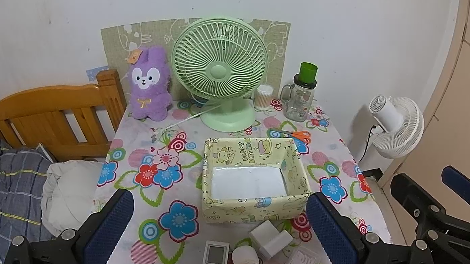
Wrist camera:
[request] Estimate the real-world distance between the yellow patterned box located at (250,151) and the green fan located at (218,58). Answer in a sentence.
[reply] The distance of the yellow patterned box located at (250,151) from the green fan located at (218,58) is about 21.5 cm.
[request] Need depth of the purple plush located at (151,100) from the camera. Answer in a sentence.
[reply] In this image, the depth of the purple plush located at (151,100) is roughly 59.3 cm.
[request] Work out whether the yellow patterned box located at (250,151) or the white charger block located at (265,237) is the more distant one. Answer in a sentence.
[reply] Comparing the yellow patterned box located at (250,151) with the white charger block located at (265,237), the object at greater depth is the yellow patterned box.
